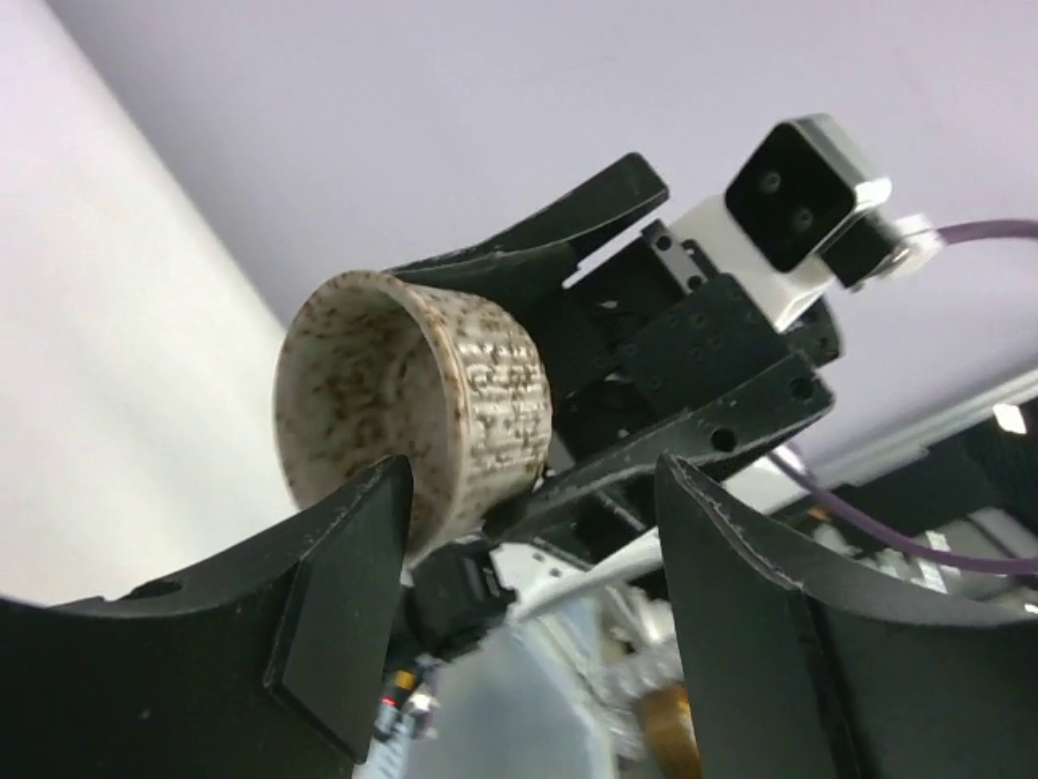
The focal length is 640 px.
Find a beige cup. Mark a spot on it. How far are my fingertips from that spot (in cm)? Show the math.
Where the fingertips would meet: at (531, 472), depth ≈ 14.9 cm
Beige cup: at (424, 374), depth ≈ 17.8 cm
Forward = object depth − fingertip depth = 17.8 − 14.9 = 2.9 cm
Right of the fingertips ≈ -3.0 cm
Down from the fingertips ≈ -2.4 cm
Distance = √(forward² + right² + down²) = √(2.9² + (-3.0)² + (-2.4)²) = 4.8 cm
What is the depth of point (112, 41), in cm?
67.5
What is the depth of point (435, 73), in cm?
68.1
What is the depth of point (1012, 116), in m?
0.67
